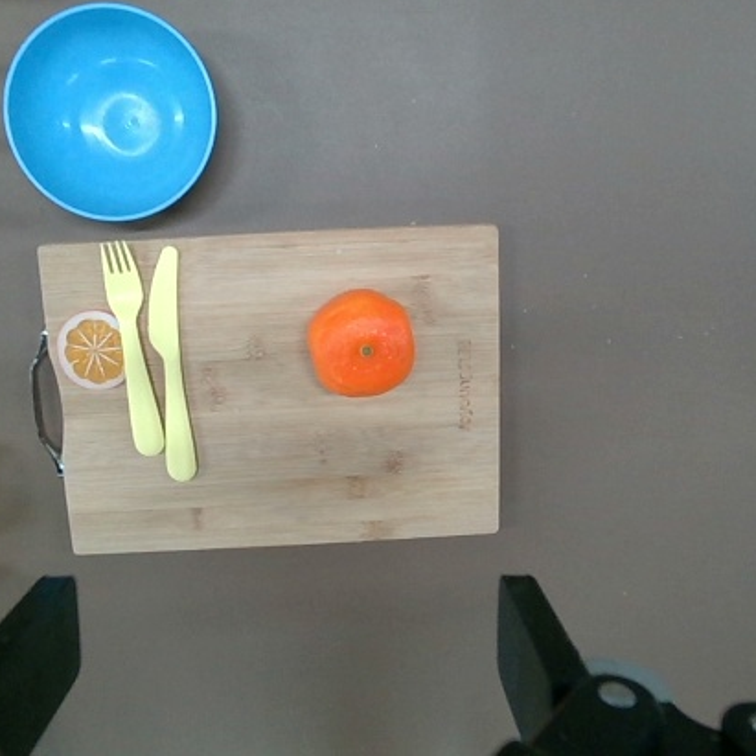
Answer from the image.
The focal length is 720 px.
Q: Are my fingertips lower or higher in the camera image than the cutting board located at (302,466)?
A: In the camera image, the fingertips appear lower than the cutting board located at (302,466).
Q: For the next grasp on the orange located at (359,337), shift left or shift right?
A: Right.
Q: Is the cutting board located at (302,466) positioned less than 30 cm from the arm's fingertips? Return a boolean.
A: False
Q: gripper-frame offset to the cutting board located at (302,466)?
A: You'd move 1.5 cm left, 7.9 cm down and 36.9 cm forward.
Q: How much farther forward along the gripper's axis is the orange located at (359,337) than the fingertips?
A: Looks like 30.2 cm.
